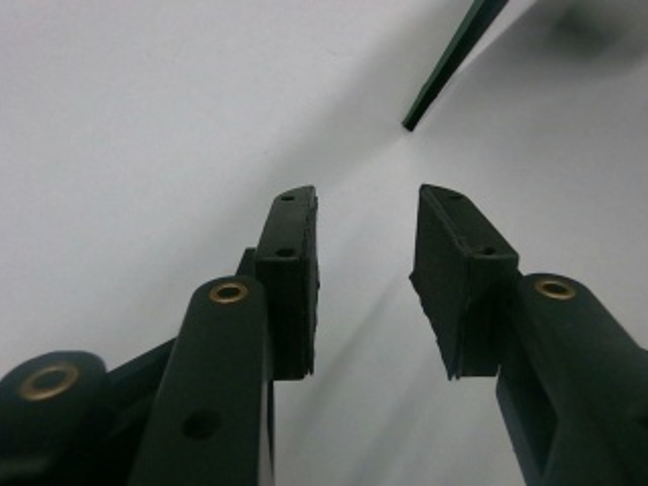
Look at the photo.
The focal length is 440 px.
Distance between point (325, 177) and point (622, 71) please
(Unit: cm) around 15.8 cm
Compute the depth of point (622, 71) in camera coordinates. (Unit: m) around 0.204 m
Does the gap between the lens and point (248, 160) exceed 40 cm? no
